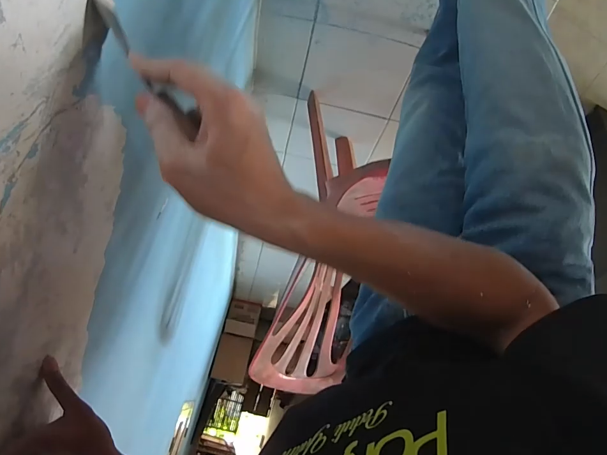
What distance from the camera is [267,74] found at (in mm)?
1144

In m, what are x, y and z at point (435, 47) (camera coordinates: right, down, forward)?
(0.257, -0.321, 0.645)

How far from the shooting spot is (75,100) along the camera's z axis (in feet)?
0.805

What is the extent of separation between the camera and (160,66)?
0.719 feet

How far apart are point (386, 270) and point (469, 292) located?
0.064m

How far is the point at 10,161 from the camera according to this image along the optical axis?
0.612 ft

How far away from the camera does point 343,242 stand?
242 mm

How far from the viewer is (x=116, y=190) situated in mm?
370

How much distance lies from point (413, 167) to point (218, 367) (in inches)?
125.90

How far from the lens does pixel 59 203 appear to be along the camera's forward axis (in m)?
0.263

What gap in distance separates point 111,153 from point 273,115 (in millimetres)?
1020

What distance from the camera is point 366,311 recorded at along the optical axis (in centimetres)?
45.7

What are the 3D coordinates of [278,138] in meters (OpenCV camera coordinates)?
(-0.088, -0.325, 1.418)

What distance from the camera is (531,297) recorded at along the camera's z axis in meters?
0.255

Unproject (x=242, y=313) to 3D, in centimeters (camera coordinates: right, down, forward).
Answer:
(-51.7, 75.8, 337.8)
